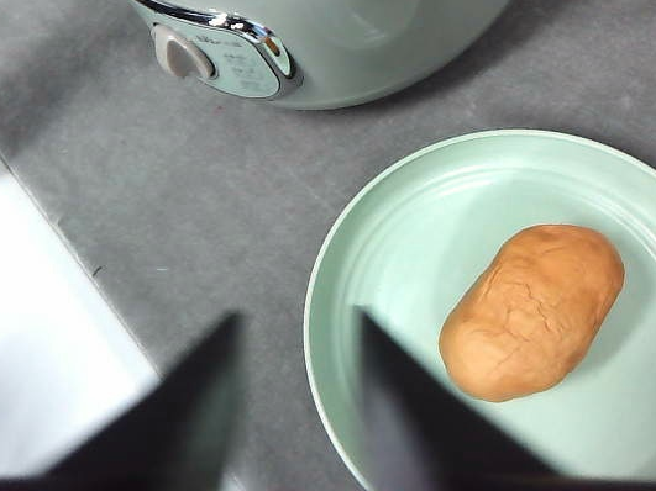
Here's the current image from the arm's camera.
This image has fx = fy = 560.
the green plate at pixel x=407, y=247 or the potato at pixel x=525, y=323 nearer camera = The potato.
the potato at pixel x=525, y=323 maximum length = 8.8 cm.
